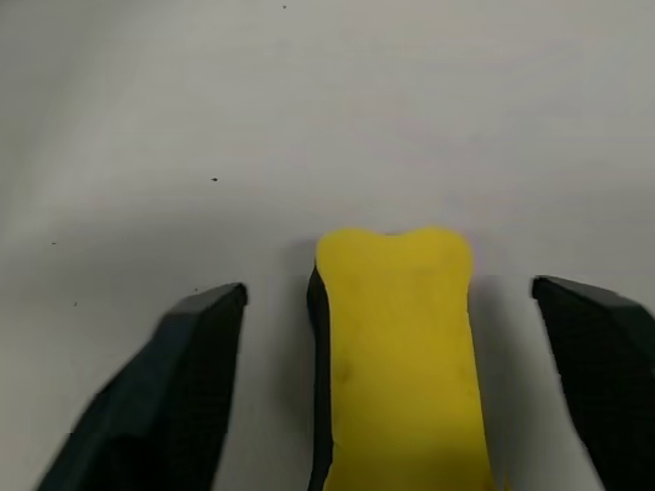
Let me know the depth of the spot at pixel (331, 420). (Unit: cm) 9.0 centimeters.
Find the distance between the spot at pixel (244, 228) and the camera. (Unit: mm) 131 millimeters.
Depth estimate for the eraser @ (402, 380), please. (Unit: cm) 9.3 centimeters.
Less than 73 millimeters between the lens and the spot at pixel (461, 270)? Nope.
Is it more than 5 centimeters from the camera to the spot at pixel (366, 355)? Yep.
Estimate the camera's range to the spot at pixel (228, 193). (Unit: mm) 137 millimeters.
